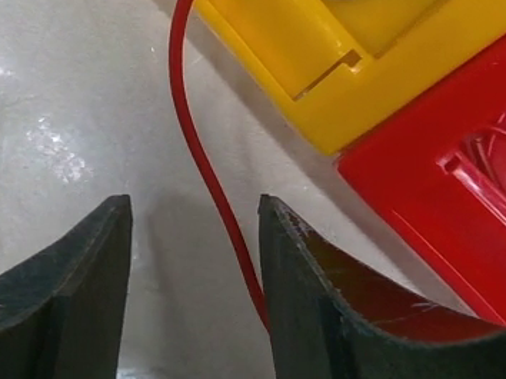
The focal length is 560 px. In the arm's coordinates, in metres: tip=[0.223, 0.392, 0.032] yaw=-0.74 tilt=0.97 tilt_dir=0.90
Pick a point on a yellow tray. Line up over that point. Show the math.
Yellow tray: pixel (338, 62)
Spot straight below the gripper: (200, 207)
Error right in the picture ≈ 0.034 m
Error up in the picture ≈ 0.032 m
Picture right, in the arm's axes = (cos(yaw), sin(yaw)) = (cos(-0.74), sin(-0.74)) = (0.738, -0.674)
Picture up, in the arm's axes = (-sin(yaw), cos(yaw)) = (0.674, 0.738)
Move = error right * picture right + error up * picture up = 0.034 * (0.738, -0.674) + 0.032 * (0.674, 0.738) = (0.047, 0.001) m
Target = tip + move = (0.223, 0.392) + (0.047, 0.001) = (0.270, 0.393) m
Distance to move = sqrt(0.047^2 + 0.001^2) = 0.047 m
Lined up before moving (within 0.02 m)? 0.047 >= 0.02, so no
